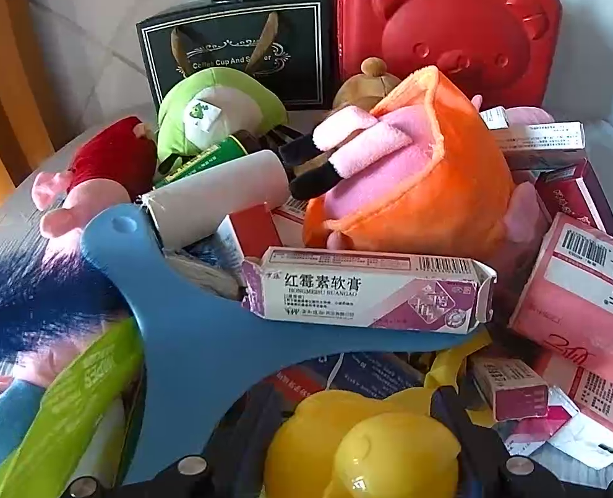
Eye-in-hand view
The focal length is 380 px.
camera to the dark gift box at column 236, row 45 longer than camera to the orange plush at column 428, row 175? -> Yes
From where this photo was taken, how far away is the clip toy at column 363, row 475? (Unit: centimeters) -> 7.4
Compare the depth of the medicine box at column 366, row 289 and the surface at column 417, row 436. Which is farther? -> medicine box at column 366, row 289
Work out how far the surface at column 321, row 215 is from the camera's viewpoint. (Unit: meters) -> 0.195
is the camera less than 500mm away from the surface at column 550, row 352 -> Yes
